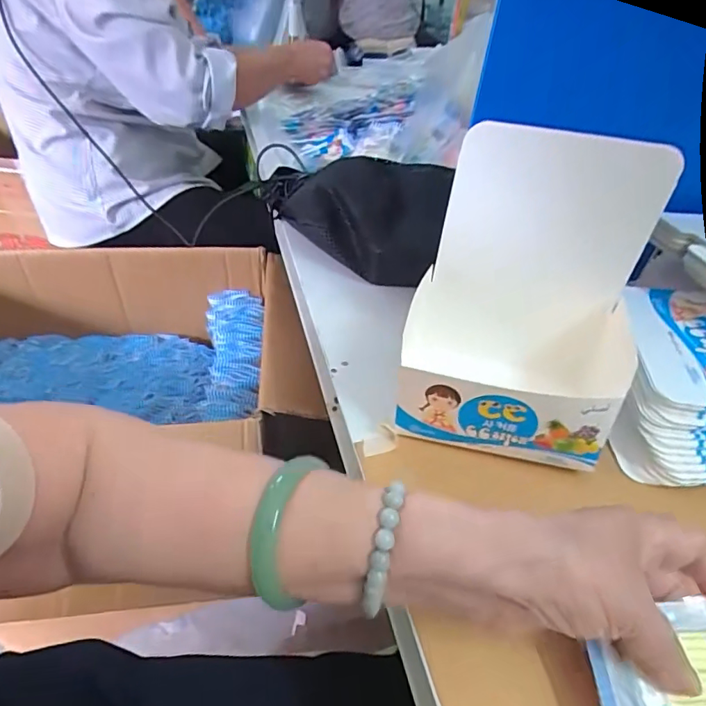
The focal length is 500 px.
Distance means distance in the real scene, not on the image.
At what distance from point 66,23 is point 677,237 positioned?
0.85 metres

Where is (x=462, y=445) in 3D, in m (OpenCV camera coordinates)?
(0.079, 0.067, 0.359)

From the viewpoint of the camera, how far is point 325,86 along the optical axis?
975mm

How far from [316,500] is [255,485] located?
3.7 centimetres

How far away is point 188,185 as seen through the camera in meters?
0.95

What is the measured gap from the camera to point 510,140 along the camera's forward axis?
31.7cm

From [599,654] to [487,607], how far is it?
0.07 meters

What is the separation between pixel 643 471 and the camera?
13.77 inches

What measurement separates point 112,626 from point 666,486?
472mm

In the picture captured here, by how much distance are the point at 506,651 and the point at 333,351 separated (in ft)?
0.84

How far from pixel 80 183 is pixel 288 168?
0.44m

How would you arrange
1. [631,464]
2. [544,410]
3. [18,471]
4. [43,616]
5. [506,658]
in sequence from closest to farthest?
1. [18,471]
2. [506,658]
3. [544,410]
4. [631,464]
5. [43,616]

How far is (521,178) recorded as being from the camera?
0.34 m

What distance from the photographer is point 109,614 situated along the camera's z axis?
0.44m

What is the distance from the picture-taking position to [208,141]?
116.2 centimetres

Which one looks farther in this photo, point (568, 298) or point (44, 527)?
point (568, 298)

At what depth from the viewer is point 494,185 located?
0.34 meters

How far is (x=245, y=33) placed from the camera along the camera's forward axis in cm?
171.2

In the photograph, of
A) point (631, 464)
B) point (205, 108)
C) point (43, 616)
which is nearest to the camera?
point (631, 464)

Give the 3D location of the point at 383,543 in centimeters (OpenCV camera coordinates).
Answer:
(1.4, 8.8, 22.9)

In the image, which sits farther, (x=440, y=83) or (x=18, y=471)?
(x=440, y=83)

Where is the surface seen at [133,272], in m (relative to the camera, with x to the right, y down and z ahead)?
(-0.338, -0.124, 0.765)

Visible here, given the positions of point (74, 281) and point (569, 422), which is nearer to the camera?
point (569, 422)
